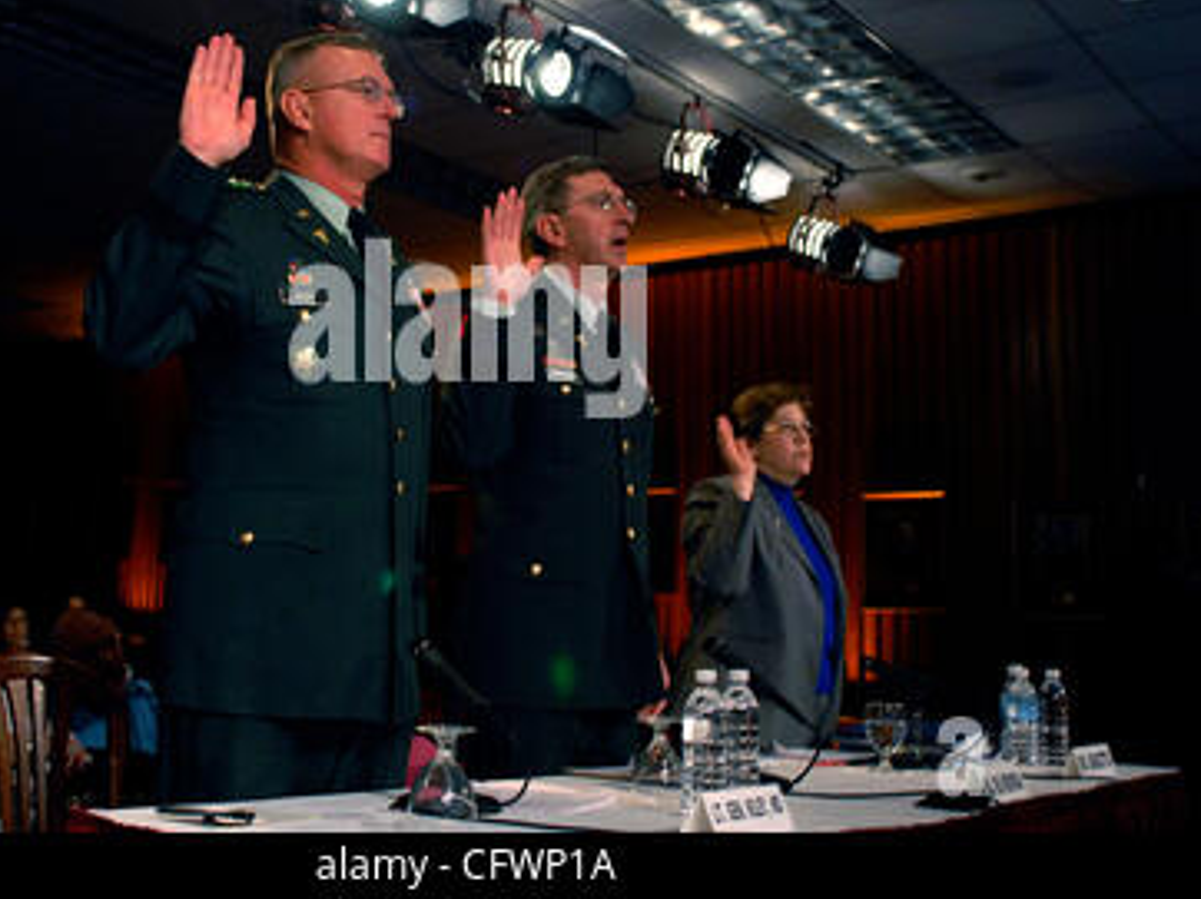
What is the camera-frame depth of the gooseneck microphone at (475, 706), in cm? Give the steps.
Opposite edges: (427, 638), (496, 813)
Actual size across the line of sight ≈ 20.3 cm
Size in pixels = sqrt((496 - 427)^2 + (813 - 638)^2) = 188 px
Focal length ≈ 1410 px
Depth = focal length * actual size / size in pixels = 1410 * 20.3 / 188 = 152.2 cm
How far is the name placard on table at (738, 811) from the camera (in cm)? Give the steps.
Opposite edges: (683, 817), (794, 817)
Actual size across the line of sight ≈ 11.1 cm
Size in pixels = 794 - 683 = 111 px
Depth = focal length * actual size / size in pixels = 1410 * 11.1 / 111 = 141.0 cm
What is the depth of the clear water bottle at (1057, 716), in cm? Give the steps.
Opposite edges: (1053, 666), (1059, 765)
Actual size across the line of sight ≈ 18.6 cm
Size in pixels = sqrt((1059 - 1053)^2 + (765 - 666)^2) = 99 px
Depth = focal length * actual size / size in pixels = 1410 * 18.6 / 99 = 264.9 cm
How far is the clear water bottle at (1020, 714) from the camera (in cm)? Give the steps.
Opposite edges: (1020, 664), (1020, 764)
Actual size across the line of sight ≈ 18.1 cm
Size in pixels = 764 - 664 = 100 px
Depth = focal length * actual size / size in pixels = 1410 * 18.1 / 100 = 255.2 cm
